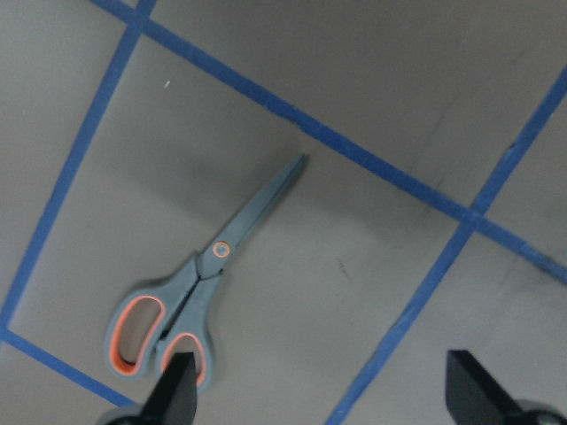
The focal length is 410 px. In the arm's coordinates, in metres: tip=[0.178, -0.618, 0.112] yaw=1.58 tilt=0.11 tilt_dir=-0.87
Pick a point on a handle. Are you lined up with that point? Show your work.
Handle: pixel (168, 296)
Going straight down, the gripper lands at: (319, 270)
Offset right in the picture ≈ -0.101 m
Offset up in the picture ≈ -0.017 m
Picture right, in the arm's axes = (cos(yaw), sin(yaw)) = (cos(1.58), sin(1.58)) = (-0.009, 1.000)
Picture up, in the arm's axes = (-sin(yaw), cos(yaw)) = (-1.000, -0.009)
Move = offset right × picture right + offset up × picture up = -0.101 × (-0.009, 1.000) + (-0.017) × (-1.000, -0.009) = (0.018, -0.101) m
New position = tip + move = (0.178, -0.618) + (0.018, -0.101) = (0.196, -0.719) m
Length of the move = √(0.018² + (-0.101)²) = 0.103 m
Lined up (within 0.02 m)? 0.103 ≥ 0.02, so no
